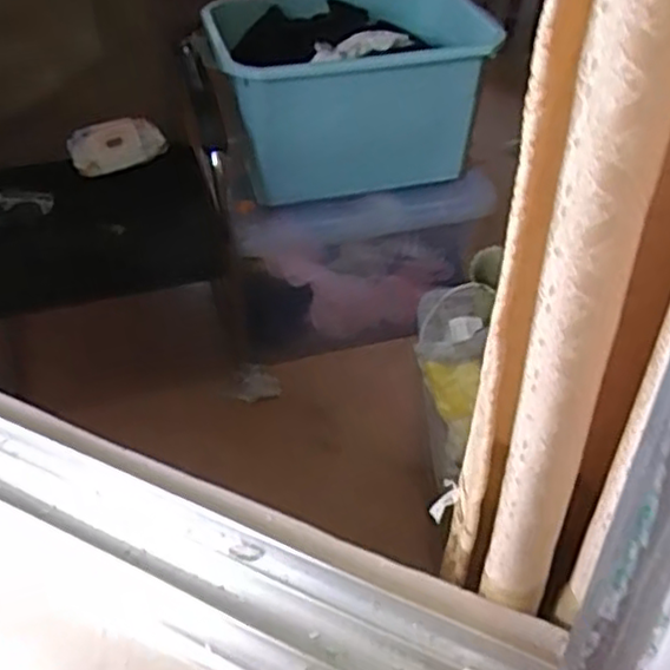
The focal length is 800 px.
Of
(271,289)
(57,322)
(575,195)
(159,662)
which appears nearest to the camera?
(575,195)

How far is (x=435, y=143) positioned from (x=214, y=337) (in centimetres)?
63.9

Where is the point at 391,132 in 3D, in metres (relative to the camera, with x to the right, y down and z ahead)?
(0.116, -0.419, 1.655)

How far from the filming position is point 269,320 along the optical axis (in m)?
1.796

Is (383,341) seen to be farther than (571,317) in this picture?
Yes

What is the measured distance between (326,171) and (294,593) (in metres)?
1.317

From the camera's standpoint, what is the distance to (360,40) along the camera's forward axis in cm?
164.8

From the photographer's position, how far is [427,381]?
132.3cm

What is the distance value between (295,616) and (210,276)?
1.235 metres

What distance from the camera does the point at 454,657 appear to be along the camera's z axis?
43.0cm

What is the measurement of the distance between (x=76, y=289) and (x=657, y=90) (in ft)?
5.019

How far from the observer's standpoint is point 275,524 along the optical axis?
1.647 ft

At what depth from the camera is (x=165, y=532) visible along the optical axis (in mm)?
494

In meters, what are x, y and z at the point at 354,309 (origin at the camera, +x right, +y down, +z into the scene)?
(0.044, -0.058, 1.829)

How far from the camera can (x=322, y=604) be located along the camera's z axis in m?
0.456

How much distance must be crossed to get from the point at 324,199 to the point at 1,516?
128.6cm

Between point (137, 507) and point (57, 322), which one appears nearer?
point (137, 507)

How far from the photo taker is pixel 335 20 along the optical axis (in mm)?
1693

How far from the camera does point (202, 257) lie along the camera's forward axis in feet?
5.408

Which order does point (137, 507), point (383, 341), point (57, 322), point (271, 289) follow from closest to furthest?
point (137, 507)
point (57, 322)
point (271, 289)
point (383, 341)

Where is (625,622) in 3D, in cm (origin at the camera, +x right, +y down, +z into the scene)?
(8.6, 8.5, 24.5)

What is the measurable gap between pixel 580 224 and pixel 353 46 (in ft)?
4.833

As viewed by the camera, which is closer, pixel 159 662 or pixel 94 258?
pixel 159 662
